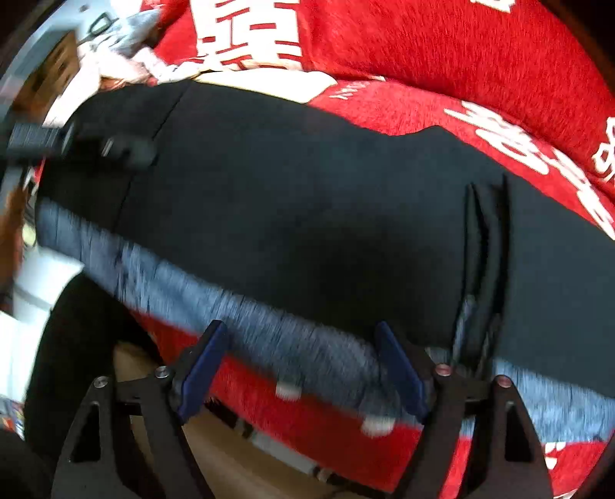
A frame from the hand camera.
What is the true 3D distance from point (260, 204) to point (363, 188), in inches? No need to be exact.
~3 in

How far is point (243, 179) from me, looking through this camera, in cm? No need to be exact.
~15 cm

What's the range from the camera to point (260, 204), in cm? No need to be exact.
~15 cm

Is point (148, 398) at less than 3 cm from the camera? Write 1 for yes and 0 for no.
0

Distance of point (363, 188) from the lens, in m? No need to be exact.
~0.14 m

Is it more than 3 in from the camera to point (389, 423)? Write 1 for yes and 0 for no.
1

